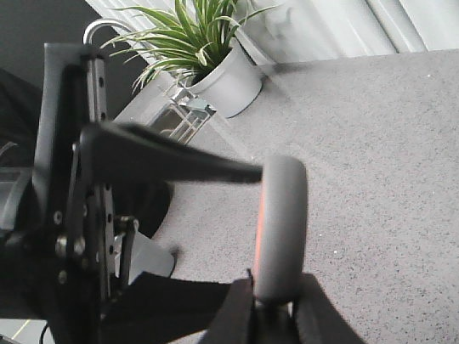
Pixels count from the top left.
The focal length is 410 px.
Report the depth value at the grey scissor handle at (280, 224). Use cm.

About 9.4 centimeters.

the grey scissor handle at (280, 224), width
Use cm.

I'd estimate 1.1 centimeters.

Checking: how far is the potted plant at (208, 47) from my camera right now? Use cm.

Around 100.8 centimeters.

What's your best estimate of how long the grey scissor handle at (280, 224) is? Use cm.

Estimated 3.5 centimeters.

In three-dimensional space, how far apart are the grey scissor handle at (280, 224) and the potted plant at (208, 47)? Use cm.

About 99.7 centimeters apart.

